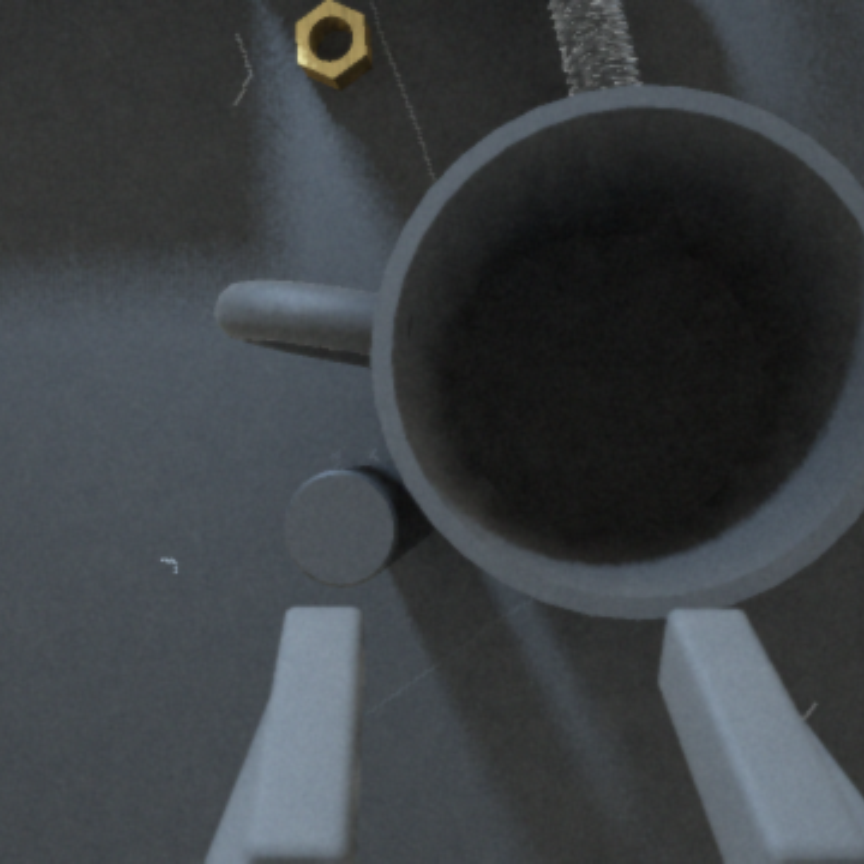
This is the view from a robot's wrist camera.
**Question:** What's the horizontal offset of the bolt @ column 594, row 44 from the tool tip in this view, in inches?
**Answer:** My estimate is 1.2 inches to the right.

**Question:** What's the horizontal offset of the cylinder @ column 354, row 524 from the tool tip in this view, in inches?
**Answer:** My estimate is 0.7 inches to the left.

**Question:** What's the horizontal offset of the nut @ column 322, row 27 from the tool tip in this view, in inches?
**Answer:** My estimate is 1.1 inches to the left.

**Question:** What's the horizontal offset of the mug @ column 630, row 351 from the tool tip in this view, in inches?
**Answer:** My estimate is 1.7 inches to the right.

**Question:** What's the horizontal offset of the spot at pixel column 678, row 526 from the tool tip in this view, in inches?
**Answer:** My estimate is 1.9 inches to the right.

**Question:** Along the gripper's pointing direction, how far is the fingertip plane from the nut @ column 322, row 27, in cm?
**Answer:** 18.1 centimetres ahead.

